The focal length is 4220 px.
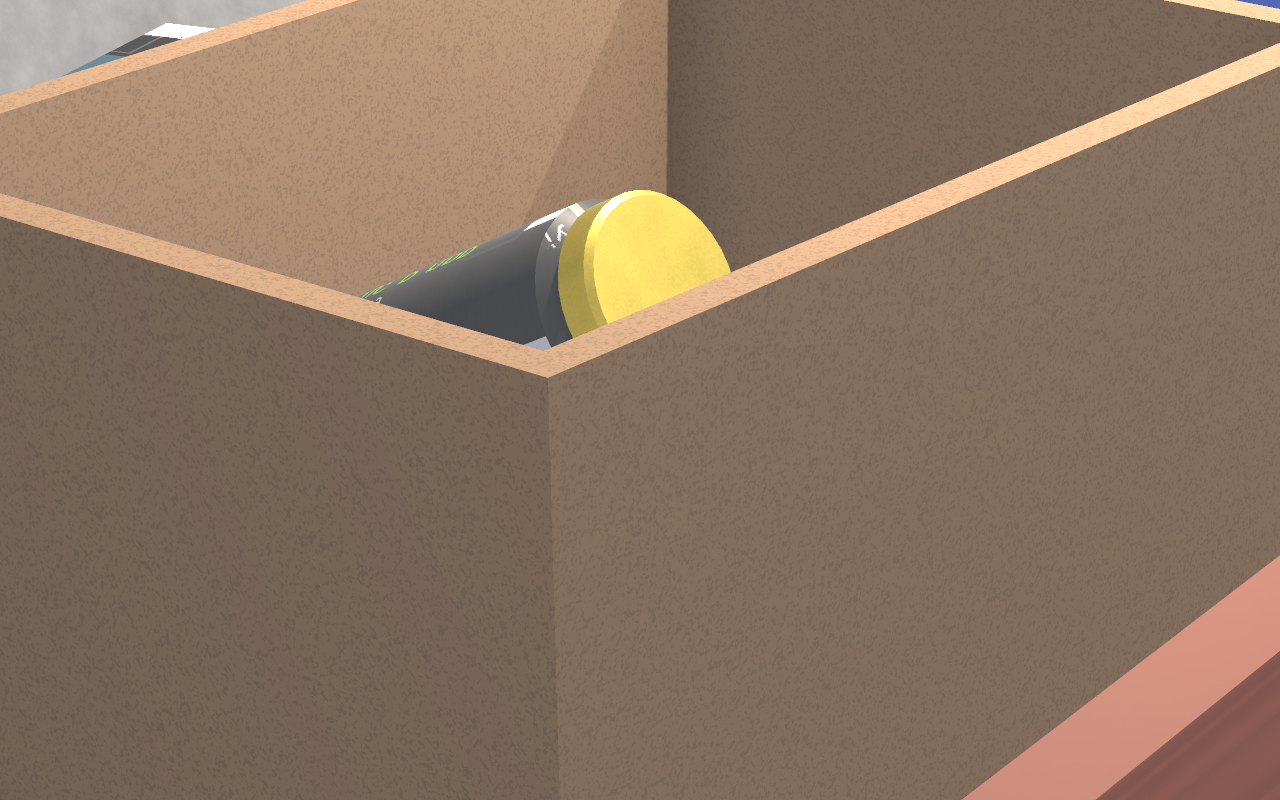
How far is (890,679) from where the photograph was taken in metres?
1.236

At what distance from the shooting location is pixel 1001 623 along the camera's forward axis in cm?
127.5

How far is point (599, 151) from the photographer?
1532 millimetres

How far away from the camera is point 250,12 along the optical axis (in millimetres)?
4863

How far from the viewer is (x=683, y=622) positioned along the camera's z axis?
3.779 ft

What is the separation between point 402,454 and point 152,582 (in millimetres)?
122

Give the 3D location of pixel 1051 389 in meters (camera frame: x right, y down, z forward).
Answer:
(0.124, -0.003, 1.267)

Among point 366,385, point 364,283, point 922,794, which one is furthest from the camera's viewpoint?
point 364,283

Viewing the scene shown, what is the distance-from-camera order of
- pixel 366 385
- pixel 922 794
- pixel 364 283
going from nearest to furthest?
pixel 366 385, pixel 922 794, pixel 364 283

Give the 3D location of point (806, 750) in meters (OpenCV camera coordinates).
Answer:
(0.048, 0.101, 1.211)

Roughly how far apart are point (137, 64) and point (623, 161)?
24.8 cm

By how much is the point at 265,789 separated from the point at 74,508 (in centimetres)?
10.1

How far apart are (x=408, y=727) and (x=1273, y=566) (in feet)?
1.242

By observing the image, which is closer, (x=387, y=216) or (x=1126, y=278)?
(x=1126, y=278)

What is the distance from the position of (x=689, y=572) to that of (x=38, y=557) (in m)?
0.215

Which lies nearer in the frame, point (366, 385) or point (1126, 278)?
point (366, 385)

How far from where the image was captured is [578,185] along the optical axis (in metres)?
1.527

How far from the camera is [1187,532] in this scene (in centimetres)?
134.7

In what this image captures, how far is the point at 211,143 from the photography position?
1378 mm

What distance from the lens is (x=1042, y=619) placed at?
4.240 ft

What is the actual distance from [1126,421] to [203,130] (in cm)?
31.5

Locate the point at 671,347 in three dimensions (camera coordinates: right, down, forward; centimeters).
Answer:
(0.8, -1.4, 112.0)

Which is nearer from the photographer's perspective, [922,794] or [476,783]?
[476,783]
